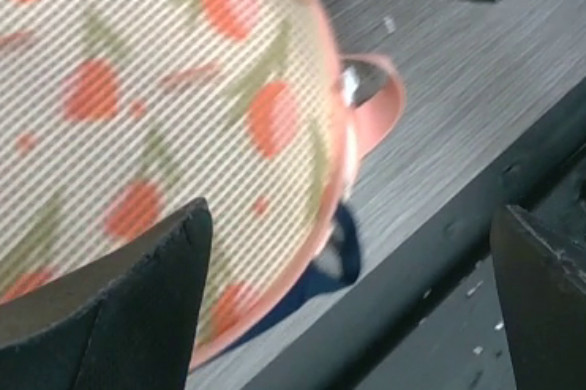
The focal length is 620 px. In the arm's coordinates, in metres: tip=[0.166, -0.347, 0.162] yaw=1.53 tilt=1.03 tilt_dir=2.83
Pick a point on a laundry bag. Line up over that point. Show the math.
Laundry bag: at (101, 51)
Going straight down, the gripper lands at: (262, 208)
Gap right in the image ≈ -0.056 m
Gap up in the image ≈ 0.054 m
Image right, in the arm's axes = (cos(yaw), sin(yaw)) = (cos(1.53), sin(1.53)) = (0.041, 0.999)
Image up, in the arm's axes = (-sin(yaw), cos(yaw)) = (-0.999, 0.041)
Move = gap right × image right + gap up × image up = -0.056 × (0.041, 0.999) + 0.054 × (-0.999, 0.041) = (-0.056, -0.054) m
New position = tip + move = (0.166, -0.347) + (-0.056, -0.054) = (0.110, -0.401) m
Distance to move = √((-0.056)² + (-0.054)²) = 0.078 m
Already lined up (within 0.02 m)? 0.078 ≥ 0.02, so no
